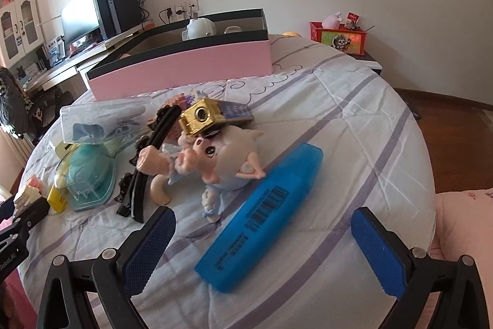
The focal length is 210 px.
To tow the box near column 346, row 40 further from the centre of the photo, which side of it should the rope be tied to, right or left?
right

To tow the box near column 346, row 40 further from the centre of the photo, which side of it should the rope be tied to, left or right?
right

